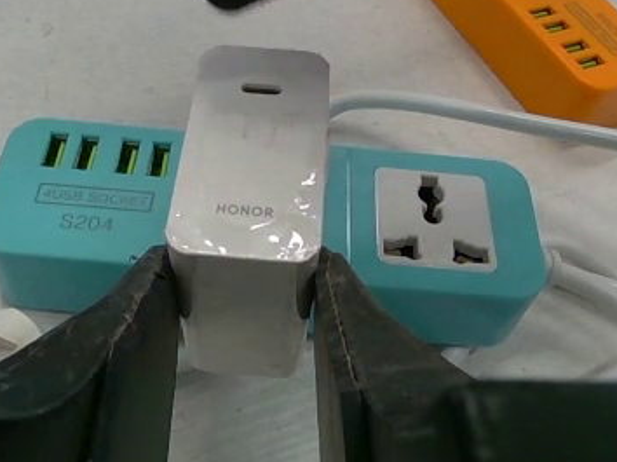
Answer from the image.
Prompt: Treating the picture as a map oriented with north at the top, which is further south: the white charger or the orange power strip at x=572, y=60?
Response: The white charger

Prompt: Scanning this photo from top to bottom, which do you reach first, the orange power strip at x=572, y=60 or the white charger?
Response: The orange power strip

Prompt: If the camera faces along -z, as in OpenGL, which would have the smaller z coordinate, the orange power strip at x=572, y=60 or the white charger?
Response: The orange power strip

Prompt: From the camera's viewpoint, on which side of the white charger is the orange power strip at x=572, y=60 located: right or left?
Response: Right

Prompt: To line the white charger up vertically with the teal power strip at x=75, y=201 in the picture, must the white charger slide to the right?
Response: No

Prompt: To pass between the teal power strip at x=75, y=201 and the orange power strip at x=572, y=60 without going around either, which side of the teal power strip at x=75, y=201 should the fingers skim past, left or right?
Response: Right

